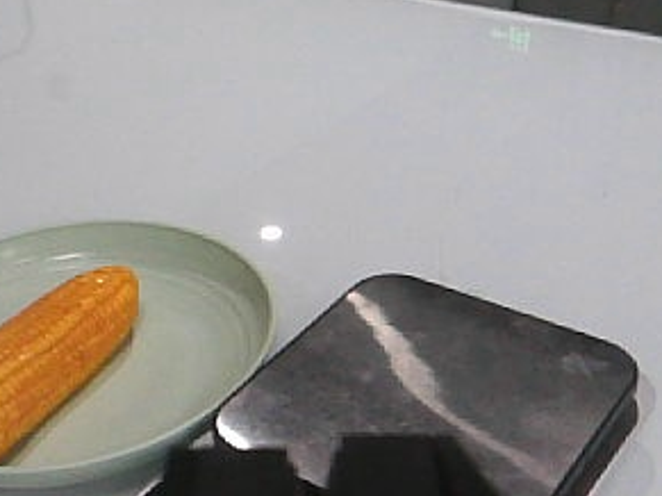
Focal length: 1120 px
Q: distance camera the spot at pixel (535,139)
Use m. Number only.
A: 0.747
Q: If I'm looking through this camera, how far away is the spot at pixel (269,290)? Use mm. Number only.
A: 539
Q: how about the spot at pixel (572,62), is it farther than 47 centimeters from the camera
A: Yes
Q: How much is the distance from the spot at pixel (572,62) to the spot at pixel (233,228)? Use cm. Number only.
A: 33.8
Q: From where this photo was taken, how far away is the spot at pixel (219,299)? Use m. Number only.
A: 0.573
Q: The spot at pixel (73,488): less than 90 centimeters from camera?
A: Yes
